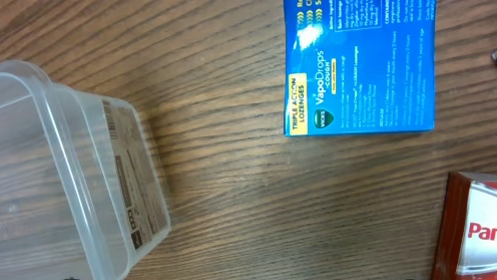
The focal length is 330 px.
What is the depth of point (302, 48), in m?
0.18
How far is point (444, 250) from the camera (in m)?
0.20
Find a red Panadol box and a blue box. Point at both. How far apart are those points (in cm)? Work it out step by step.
Red Panadol box: pixel (494, 274), depth: about 17.6 cm
Blue box: pixel (361, 81), depth: about 17.7 cm
Offset in the image plane: about 12.8 cm
Depth offset = 17.7 - 17.6 = 0.1 cm
Straight-line distance = sqrt(offset in the image plane^2 + depth offset^2) = sqrt(12.8^2 + 0.1^2) = 12.8 cm
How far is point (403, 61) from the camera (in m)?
0.17
